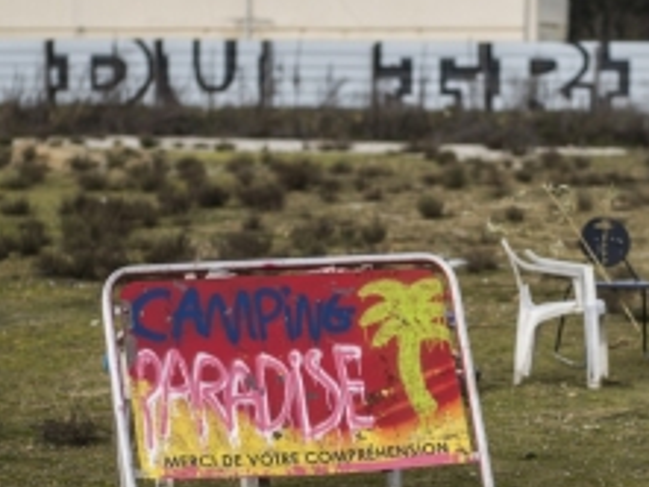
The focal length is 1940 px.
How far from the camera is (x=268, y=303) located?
28.0 feet

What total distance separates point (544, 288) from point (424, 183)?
9487 millimetres

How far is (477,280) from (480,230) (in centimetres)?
417

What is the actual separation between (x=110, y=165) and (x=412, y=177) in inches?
177

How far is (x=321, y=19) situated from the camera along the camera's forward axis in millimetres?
59426

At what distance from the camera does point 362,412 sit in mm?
8460

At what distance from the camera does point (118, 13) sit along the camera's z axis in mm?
61094

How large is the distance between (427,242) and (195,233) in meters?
2.54

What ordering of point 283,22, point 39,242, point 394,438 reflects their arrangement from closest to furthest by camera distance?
point 394,438 → point 39,242 → point 283,22

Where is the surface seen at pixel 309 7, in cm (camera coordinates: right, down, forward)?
(-43, -720, 5946)

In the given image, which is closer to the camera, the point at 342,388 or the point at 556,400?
the point at 342,388

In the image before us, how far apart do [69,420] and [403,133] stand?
27.7 m

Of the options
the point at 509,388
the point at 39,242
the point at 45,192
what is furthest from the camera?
the point at 45,192

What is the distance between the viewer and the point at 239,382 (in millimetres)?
8435

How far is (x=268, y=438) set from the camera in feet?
27.5

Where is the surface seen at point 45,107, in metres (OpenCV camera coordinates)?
(-5.55, -2.72, 39.42)

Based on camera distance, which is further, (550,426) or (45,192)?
(45,192)

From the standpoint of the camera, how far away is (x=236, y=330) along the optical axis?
849 cm

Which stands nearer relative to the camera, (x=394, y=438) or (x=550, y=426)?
(x=394, y=438)

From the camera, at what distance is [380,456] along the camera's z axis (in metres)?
8.39

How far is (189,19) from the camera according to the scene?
6016cm

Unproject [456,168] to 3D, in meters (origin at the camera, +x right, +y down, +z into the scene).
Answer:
(1.90, -1.08, 27.86)

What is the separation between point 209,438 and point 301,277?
82 centimetres
